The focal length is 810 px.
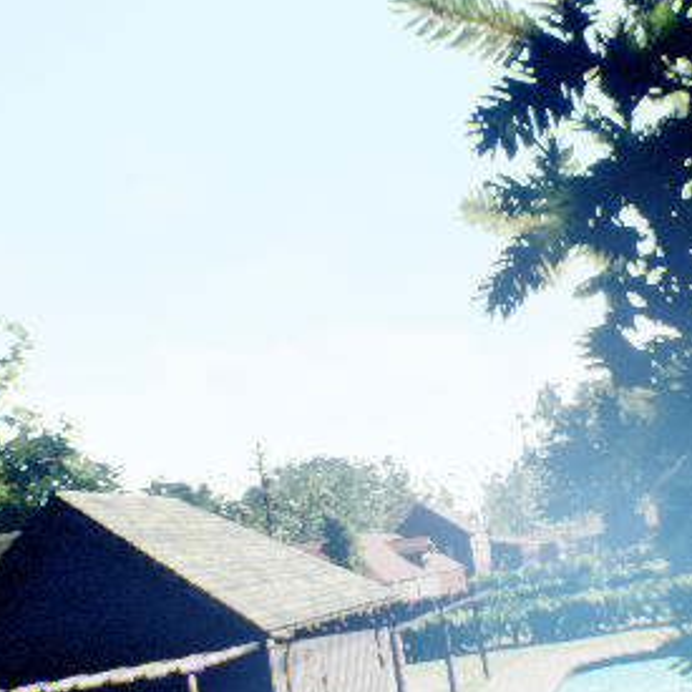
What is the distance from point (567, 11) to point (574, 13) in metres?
0.03

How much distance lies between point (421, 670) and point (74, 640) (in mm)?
15590

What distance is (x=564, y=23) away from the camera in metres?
3.41

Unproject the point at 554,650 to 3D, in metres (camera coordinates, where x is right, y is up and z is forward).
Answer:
(8.58, -12.60, 31.05)

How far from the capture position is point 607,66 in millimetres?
3350

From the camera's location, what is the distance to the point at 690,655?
262 cm

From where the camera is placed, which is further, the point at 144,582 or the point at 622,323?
the point at 144,582

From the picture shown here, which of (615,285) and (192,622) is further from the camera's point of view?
(192,622)

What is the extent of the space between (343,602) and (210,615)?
5.32 m

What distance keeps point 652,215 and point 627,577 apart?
51.4 m

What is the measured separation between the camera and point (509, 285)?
3333mm

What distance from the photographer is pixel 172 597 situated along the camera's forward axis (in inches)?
839

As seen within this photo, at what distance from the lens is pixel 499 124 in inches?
135

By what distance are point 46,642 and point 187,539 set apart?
4.35m

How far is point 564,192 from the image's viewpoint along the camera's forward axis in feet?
10.9

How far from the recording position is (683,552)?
65.5 metres

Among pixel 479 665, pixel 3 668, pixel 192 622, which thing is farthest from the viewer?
pixel 479 665

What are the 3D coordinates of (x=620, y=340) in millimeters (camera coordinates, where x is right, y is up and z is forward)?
(1293, 28, 3670)

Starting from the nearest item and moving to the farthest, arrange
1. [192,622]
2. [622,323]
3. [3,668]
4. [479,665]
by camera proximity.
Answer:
[622,323] → [192,622] → [3,668] → [479,665]

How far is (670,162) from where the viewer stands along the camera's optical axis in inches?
128

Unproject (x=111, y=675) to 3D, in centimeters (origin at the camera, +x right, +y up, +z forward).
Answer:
(-488, -708, 1756)

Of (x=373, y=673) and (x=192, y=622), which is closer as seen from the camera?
(x=192, y=622)

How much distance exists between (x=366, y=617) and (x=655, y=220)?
21080 millimetres
